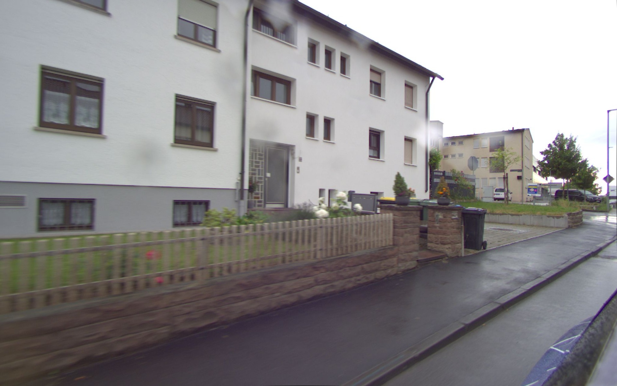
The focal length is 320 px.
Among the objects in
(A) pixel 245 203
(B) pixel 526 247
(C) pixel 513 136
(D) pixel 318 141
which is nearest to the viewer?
(B) pixel 526 247

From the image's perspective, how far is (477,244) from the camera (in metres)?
7.32

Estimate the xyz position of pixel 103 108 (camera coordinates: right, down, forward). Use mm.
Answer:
(-4482, -1725, 7112)

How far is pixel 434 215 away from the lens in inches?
253

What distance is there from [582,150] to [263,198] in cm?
2760

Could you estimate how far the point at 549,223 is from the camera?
41.4ft

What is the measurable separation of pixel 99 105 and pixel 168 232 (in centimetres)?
323

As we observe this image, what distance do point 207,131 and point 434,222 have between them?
632cm

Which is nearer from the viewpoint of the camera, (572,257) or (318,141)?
(572,257)

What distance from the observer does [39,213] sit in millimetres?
6450

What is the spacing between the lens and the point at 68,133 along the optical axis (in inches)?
264

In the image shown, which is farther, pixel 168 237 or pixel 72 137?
pixel 72 137

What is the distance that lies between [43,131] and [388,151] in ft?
39.6

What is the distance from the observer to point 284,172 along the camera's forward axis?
11231mm

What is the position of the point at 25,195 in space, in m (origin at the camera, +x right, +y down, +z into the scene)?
(-5.52, 0.11, 6.31)

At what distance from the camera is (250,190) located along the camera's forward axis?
990 centimetres

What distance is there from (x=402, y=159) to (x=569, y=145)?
20219 millimetres

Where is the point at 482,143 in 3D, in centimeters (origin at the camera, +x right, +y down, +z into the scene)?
(3050, -746, 5474)

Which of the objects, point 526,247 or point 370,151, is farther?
point 370,151

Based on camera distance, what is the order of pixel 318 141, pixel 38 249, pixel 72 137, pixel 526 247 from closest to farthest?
pixel 38 249 < pixel 72 137 < pixel 526 247 < pixel 318 141

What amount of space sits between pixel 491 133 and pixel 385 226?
58281mm

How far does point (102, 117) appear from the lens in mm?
7124

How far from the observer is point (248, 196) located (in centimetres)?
1024
